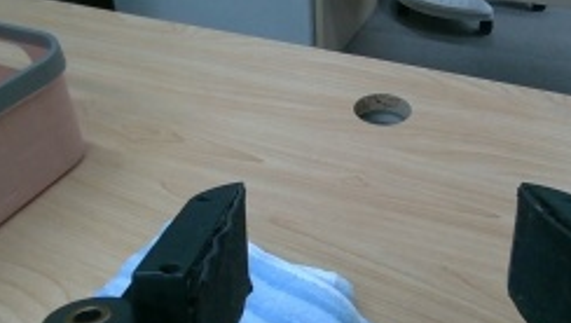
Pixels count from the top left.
Estimate the true distance between pixel <94, 225> and pixel <211, 139>. No need to be exact. Say it as you would aloud.
eleven centimetres

Estimate the true distance between pixel <85, 321> and pixel <108, 57>. No need to be exact. Say it as you would aloud.
fifty-one centimetres

Estimate the true distance between pixel <508, 176> and pixel <347, 118>. No need to be exact. Say it as you would aloud.
fourteen centimetres

I'd like the distance from the camera to pixel <94, 225>. No need to be exact. Say it as you would aloud.
thirty-five centimetres

Let me know the depth of pixel <176, 85>. No need to be exact. Say it as you would aloud.
forty-nine centimetres

What is the depth value of pixel <508, 176>? No need to be exact. Say it as you would aloud.
thirty-six centimetres

Say whether pixel <347, 118> sits closer to the lens than pixel <85, 321> does. True or false?
false

Check which of pixel <108, 57> and pixel <211, 139> is farther from the camera.
pixel <108, 57>

